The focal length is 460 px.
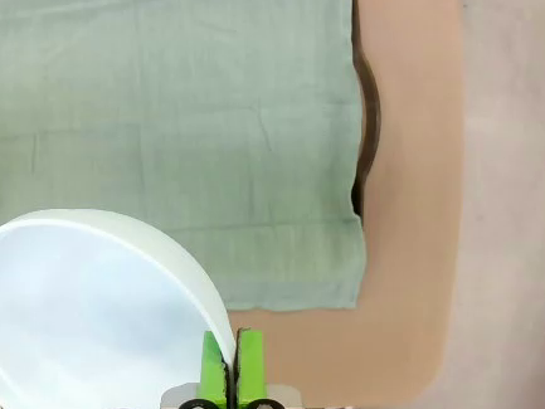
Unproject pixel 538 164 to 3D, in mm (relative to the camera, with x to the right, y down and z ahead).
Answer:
(873, -141, 1326)

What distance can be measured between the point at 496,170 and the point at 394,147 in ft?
3.566

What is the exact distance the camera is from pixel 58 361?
0.168 metres

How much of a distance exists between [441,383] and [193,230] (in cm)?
138.9

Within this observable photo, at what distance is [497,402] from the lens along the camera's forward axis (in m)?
1.498

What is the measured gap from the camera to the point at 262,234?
42.1cm

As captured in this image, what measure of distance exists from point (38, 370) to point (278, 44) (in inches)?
12.95

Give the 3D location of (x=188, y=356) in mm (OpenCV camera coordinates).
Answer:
(-32, 58, 166)

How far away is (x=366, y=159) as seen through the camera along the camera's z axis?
39.4cm

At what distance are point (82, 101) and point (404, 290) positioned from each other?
0.364m

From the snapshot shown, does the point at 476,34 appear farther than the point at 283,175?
Yes

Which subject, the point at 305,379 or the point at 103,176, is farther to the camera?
the point at 305,379

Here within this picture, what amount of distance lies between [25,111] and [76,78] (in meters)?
0.062

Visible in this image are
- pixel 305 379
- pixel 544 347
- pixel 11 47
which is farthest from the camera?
pixel 544 347

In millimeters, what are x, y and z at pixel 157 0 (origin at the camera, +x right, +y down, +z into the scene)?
(-100, -188, 382)

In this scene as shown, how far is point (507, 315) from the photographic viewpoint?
1426 mm

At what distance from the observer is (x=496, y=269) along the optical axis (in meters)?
1.391

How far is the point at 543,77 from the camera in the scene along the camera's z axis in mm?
1271

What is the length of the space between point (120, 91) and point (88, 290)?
0.280 m

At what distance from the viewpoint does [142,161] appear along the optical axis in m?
0.408

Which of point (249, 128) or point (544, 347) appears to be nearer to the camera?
point (249, 128)

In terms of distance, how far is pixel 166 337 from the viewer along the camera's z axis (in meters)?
0.167

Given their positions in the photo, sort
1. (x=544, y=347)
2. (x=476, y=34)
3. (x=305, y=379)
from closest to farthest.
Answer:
(x=305, y=379), (x=476, y=34), (x=544, y=347)
